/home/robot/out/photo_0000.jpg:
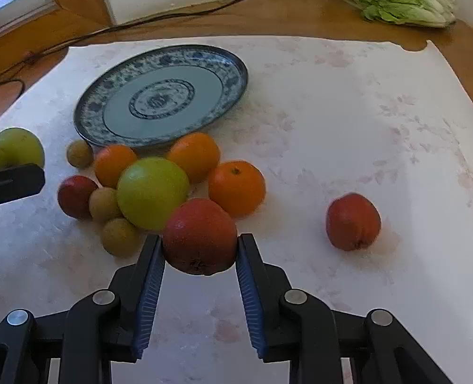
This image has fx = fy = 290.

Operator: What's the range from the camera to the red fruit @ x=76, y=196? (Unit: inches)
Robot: 7.0
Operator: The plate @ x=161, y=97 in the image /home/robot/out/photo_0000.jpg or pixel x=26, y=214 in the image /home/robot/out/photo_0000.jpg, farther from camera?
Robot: plate @ x=161, y=97 in the image /home/robot/out/photo_0000.jpg
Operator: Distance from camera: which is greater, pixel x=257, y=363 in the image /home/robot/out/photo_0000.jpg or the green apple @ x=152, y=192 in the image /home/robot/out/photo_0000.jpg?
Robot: green apple @ x=152, y=192 in the image /home/robot/out/photo_0000.jpg
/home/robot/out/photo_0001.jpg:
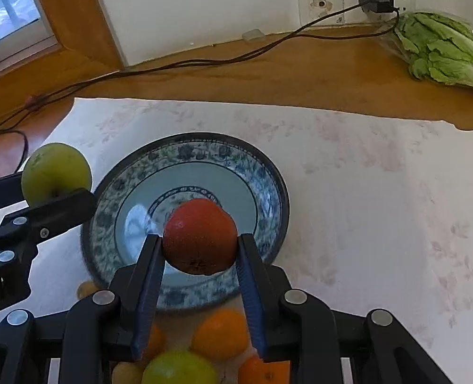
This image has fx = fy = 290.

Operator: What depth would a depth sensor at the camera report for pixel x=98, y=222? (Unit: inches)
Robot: 9.3
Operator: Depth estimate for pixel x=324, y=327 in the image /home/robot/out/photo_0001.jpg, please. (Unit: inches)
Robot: 2.7
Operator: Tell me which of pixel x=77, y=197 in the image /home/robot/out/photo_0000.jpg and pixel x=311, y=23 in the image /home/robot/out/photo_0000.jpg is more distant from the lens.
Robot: pixel x=311, y=23 in the image /home/robot/out/photo_0000.jpg
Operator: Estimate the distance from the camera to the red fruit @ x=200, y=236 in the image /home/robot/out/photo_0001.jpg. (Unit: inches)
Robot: 4.3
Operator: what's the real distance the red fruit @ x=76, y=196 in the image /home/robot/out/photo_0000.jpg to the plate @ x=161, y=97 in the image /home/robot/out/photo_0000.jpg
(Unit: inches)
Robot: 5.5
